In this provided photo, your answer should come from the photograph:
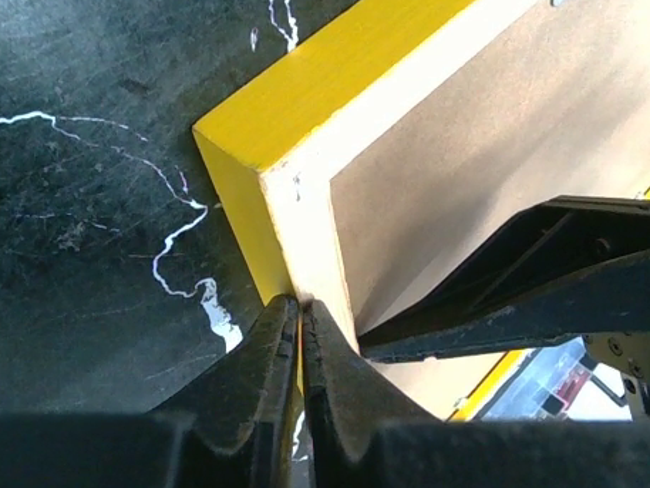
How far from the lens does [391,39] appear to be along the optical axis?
0.402ft

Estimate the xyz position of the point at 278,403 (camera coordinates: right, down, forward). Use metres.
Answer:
(-0.007, 0.023, 0.090)

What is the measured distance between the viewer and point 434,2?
0.418ft

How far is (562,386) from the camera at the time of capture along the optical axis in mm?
1031

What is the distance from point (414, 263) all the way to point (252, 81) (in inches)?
4.23

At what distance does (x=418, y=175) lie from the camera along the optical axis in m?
0.177

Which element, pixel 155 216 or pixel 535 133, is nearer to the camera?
pixel 155 216

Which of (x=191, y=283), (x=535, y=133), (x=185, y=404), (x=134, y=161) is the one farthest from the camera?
(x=535, y=133)

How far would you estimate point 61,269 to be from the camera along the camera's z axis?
0.363 feet

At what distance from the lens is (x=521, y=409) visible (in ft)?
2.573

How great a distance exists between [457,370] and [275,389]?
267 millimetres

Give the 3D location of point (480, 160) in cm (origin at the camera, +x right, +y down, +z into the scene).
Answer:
(5.1, -2.8, 20.4)

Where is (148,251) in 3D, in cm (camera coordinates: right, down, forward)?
(-3.6, 0.1, 12.5)

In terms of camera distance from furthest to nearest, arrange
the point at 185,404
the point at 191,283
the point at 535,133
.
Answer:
the point at 535,133
the point at 191,283
the point at 185,404

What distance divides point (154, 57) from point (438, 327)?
0.386ft

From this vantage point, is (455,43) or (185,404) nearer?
(185,404)

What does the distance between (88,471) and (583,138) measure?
28.0 cm

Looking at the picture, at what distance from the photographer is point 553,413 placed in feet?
3.456

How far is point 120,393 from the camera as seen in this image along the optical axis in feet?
0.476

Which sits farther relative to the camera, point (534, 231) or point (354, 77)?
point (534, 231)

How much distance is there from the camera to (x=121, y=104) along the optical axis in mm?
101

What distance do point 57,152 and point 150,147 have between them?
1.8cm

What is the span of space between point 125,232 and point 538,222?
0.139 meters
